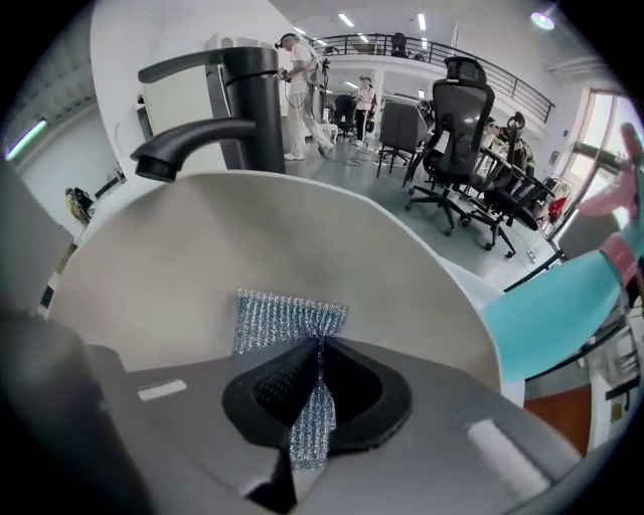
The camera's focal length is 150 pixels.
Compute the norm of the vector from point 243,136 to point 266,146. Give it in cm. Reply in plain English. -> Between point 243,136 and point 266,146, the distance is 2.3 cm.
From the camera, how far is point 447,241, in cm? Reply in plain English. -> Looking through the camera, point 447,241 is about 94.1 cm away.
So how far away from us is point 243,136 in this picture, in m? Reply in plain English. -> In this image, the depth of point 243,136 is roughly 0.095 m.
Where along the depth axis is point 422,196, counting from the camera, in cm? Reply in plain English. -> The distance between the lens and point 422,196 is 135.1 cm.
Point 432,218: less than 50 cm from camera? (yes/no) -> No
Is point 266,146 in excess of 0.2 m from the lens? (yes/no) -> No
